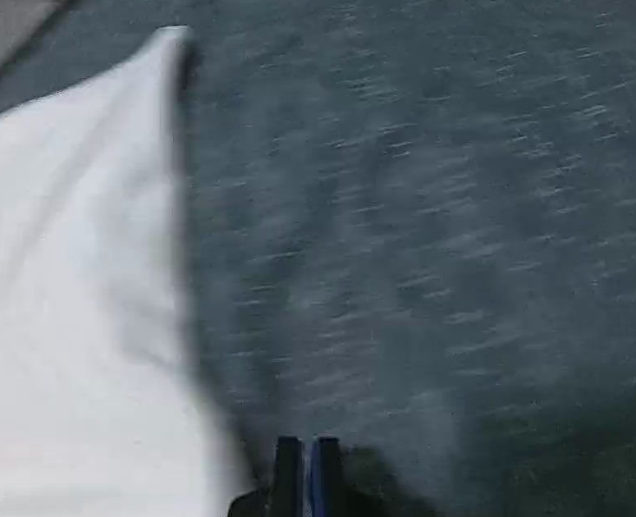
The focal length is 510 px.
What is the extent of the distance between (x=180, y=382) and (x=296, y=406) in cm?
3.5

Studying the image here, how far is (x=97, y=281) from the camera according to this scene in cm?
16.2

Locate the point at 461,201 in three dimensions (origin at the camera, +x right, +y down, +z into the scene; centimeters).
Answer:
(4.6, -1.9, 15.7)

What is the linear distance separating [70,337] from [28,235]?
0.07 metres

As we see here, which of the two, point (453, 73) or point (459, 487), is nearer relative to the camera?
point (459, 487)

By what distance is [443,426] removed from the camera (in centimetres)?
11.9

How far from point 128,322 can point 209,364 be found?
0.104ft

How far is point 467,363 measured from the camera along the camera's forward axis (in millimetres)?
127

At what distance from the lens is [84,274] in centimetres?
16.3

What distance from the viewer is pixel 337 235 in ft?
0.53

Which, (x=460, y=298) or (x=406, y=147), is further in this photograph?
(x=406, y=147)

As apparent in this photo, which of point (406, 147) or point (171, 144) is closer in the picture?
point (406, 147)

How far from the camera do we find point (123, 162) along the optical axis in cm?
19.7

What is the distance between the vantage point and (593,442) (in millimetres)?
106

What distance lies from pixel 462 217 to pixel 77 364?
0.423 ft

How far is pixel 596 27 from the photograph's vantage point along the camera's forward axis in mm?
197

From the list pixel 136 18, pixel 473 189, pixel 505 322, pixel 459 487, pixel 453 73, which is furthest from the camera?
pixel 136 18

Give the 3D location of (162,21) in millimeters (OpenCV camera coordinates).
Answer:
(-102, -162, 301)

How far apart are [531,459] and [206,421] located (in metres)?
0.09

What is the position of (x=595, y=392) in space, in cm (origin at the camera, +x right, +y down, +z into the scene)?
(7.2, 3.2, 11.2)

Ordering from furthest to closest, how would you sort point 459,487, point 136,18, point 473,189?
1. point 136,18
2. point 473,189
3. point 459,487

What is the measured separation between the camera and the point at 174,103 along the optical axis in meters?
0.23

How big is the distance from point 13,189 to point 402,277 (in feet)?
0.60
